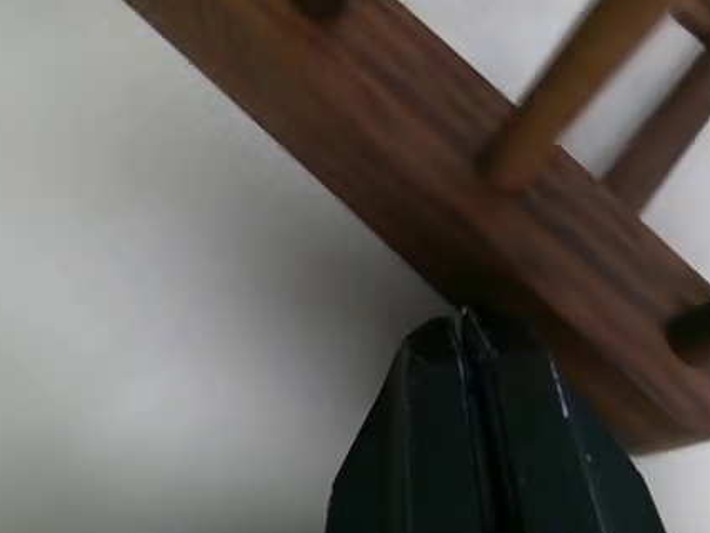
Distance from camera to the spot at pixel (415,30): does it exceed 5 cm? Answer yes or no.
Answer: yes
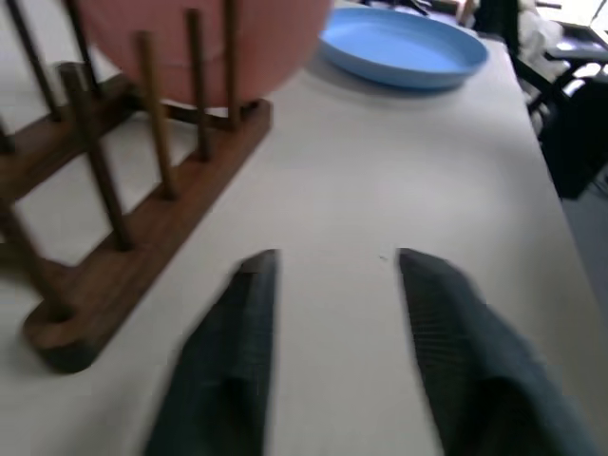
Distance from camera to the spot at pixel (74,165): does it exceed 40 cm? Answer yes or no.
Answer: no
